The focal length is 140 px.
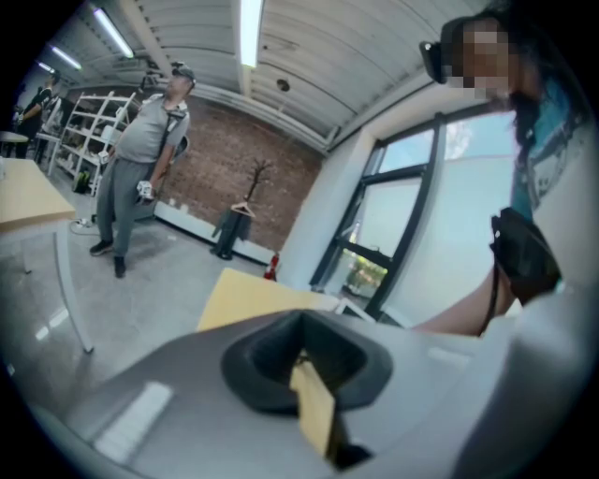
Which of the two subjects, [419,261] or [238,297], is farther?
[419,261]

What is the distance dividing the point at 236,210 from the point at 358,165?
1946 millimetres

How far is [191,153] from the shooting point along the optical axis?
1.964 meters

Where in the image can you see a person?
(140, 150)

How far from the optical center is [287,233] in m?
2.762

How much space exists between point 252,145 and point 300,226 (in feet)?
5.857

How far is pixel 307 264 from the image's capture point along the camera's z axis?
171.2 centimetres

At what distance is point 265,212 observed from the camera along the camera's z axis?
8.448ft

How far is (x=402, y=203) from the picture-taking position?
1.118m

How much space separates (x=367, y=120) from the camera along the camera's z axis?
4.885ft

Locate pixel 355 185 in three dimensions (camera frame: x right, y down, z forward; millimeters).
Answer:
(689, -678, 1684)

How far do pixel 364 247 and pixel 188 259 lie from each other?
2.163 m

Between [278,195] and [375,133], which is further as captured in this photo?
[278,195]

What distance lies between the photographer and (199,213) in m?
2.242

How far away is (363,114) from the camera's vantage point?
1.425 m

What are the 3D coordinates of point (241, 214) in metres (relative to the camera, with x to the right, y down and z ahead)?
(-1.025, -0.404, 2.270)

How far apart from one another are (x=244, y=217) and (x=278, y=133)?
1751mm
